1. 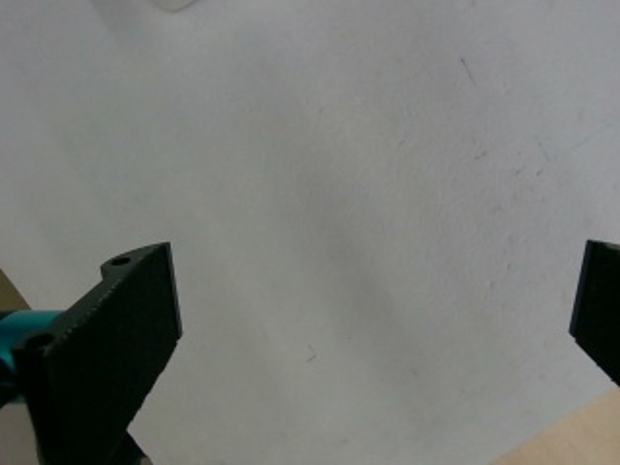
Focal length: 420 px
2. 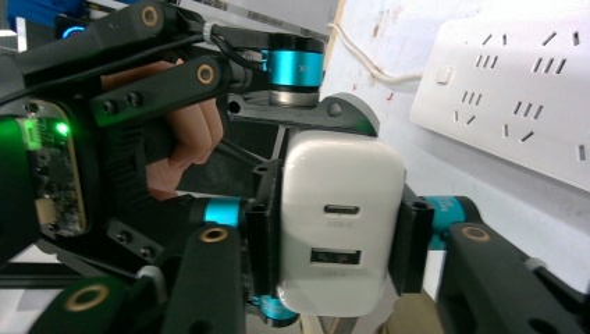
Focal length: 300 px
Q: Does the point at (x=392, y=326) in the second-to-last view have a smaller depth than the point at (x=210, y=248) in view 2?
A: No.
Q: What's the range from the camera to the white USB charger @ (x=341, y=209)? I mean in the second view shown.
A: Approx. 8.0 centimetres.
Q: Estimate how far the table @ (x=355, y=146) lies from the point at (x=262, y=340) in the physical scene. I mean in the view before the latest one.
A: Approx. 10.5 centimetres.
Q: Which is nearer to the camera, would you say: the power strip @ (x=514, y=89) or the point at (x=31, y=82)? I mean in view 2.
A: The point at (x=31, y=82).
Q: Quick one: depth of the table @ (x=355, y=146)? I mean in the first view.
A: Approx. 19.8 centimetres.
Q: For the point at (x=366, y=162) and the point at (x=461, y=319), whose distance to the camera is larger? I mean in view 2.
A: The point at (x=461, y=319).
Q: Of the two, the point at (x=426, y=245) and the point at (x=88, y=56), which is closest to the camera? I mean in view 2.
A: The point at (x=88, y=56).
